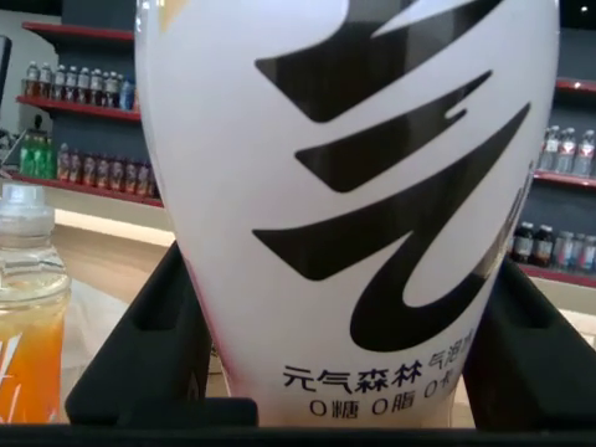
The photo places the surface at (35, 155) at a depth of 71.1 inches.
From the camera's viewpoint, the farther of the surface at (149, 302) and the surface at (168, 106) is the surface at (149, 302).
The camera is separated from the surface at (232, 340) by 3.0 inches.
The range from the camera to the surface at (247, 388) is 3.2 inches.
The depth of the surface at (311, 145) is 2.0 inches.
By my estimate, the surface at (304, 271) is 2.4 inches from the camera.
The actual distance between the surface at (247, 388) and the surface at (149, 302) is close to 1.1 inches.
